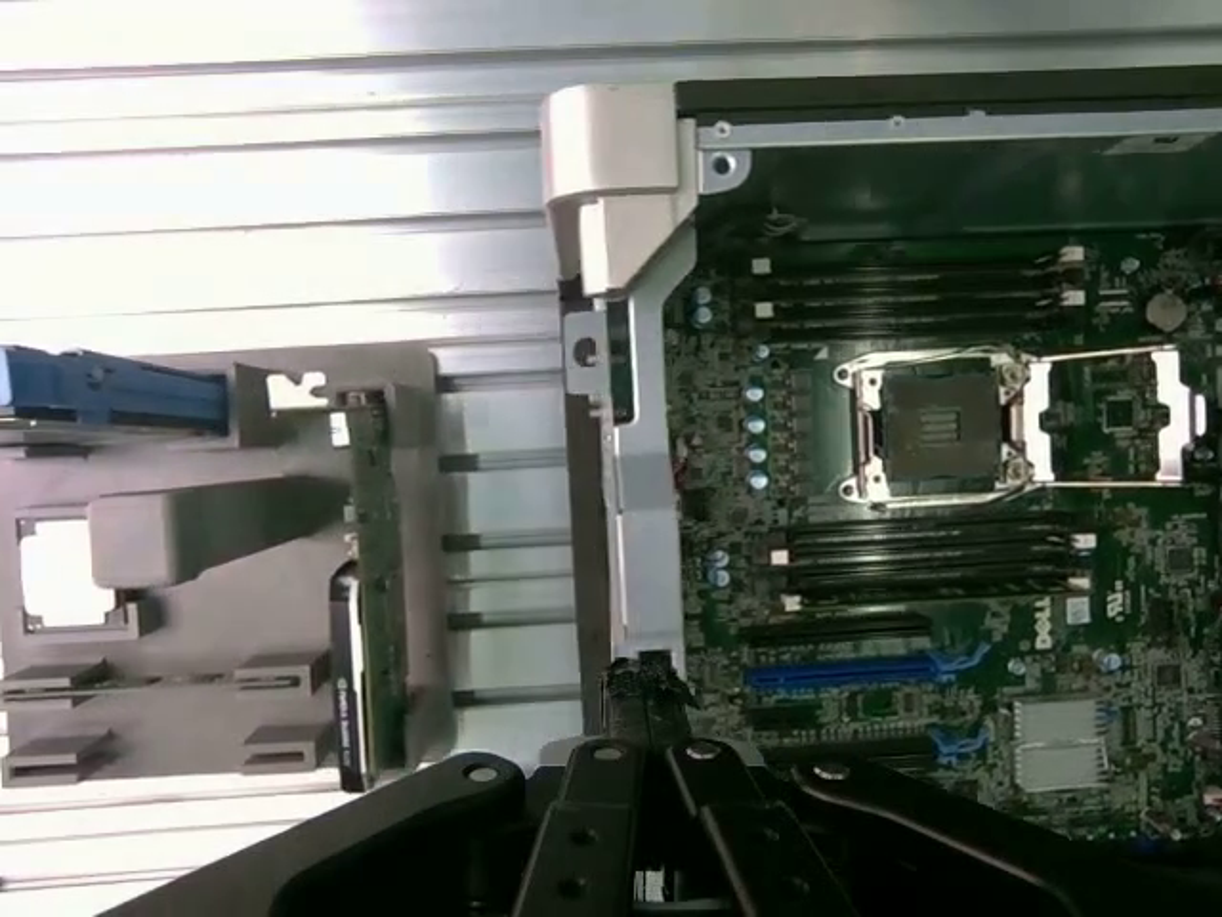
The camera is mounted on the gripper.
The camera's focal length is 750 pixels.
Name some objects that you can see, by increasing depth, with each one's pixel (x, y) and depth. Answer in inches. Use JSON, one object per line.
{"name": "blue plastic part", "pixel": [81, 388], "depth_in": 9.2}
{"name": "silver CPU chip", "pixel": [58, 587], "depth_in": 13.8}
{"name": "blue plastic part", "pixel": [949, 747], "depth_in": 14.1}
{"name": "open computer chassis", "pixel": [892, 404], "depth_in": 14.2}
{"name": "blue plastic part", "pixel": [930, 665], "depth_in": 14.3}
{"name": "green computer motherboard", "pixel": [949, 509], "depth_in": 14.3}

